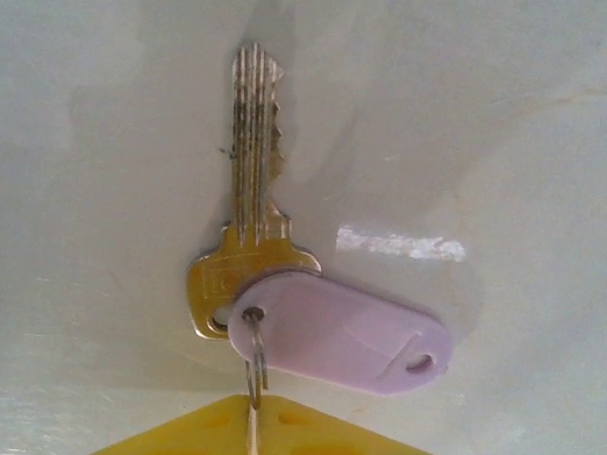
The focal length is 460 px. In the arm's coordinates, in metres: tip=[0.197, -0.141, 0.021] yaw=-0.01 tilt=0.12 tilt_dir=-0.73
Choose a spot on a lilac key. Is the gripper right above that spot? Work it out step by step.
Lilac key: at (328, 332)
Where the gripper would land: (251, 390)
Offset right in the picture ≈ 0.016 m
Offset up in the picture ≈ 0.017 m
Picture right, in the arm's axes = (cos(yaw), sin(yaw)) = (cos(-0.01), sin(-0.01)) = (1.000, -0.010)
Picture up, in the arm's axes = (-sin(yaw), cos(yaw)) = (0.010, 1.000)
Move = offset right × picture right + offset up × picture up = 0.016 × (1.000, -0.010) + 0.017 × (0.010, 1.000) = (0.016, 0.017) m
Target = tip + move = (0.197, -0.141) + (0.016, 0.017) = (0.213, -0.124) m
Distance to move = √(0.016² + 0.017²) = 0.023 m
Lined up (within 0.02 m)? 0.023 ≥ 0.02, so no
